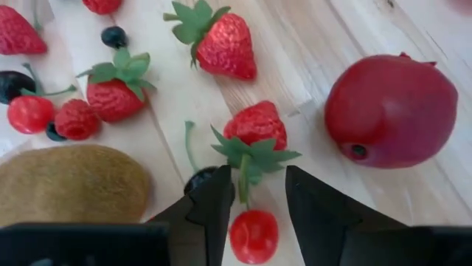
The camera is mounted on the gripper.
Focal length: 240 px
<question>Pick the one closer to the gripper's fingertips: the dark berry at 113,37 or the kiwi at 77,183?</question>
<answer>kiwi</answer>
<question>Is the kiwi at 77,183 to the left or right of the strawberry at 217,32 in the image?</question>
<answer>left</answer>
<question>If someone slid the kiwi at 77,183 over to the strawberry at 217,32, would it travel up or down in the frame?</question>
<answer>up</answer>
